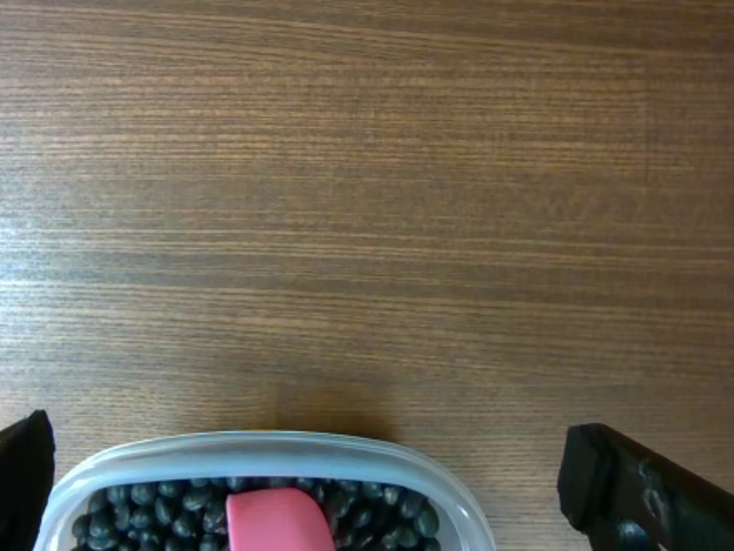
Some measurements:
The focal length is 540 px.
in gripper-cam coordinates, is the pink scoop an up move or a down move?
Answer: down
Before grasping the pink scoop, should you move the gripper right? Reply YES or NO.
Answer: NO.
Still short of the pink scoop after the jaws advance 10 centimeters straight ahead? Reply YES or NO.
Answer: NO.
